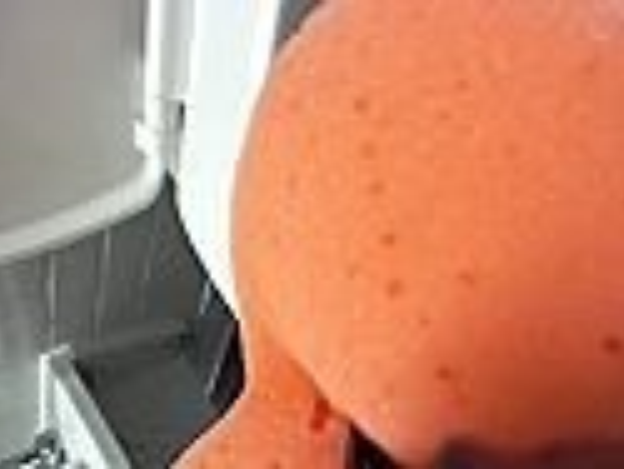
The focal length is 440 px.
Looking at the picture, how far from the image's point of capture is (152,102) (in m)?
0.27

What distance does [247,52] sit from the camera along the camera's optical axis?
23.6 cm

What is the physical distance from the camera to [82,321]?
78.5 cm

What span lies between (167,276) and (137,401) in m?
0.28

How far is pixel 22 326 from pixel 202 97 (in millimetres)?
632

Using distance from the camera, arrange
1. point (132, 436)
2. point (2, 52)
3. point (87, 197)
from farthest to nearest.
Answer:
1. point (132, 436)
2. point (87, 197)
3. point (2, 52)

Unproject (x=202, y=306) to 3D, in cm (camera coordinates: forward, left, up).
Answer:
(101.7, 25.4, -16.8)

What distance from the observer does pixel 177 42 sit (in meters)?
0.25

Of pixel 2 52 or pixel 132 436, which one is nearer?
pixel 2 52

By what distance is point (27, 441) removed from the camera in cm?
88.3

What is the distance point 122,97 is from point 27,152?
0.06 metres

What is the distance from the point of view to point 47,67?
245mm

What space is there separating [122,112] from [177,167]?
4.7 cm

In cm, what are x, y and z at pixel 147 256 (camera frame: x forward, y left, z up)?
(79.5, 29.7, -4.1)

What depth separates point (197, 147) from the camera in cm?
27.9

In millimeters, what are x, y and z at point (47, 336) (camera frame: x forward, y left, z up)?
(750, 451, -175)

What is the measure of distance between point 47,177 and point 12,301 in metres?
0.50

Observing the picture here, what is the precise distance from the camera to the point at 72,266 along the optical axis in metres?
0.69

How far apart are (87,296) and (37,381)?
20.3cm

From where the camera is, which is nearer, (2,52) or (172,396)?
(2,52)

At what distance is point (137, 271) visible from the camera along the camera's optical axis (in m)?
0.80

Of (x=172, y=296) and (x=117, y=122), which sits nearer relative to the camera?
(x=117, y=122)

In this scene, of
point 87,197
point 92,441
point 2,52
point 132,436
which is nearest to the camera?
point 2,52
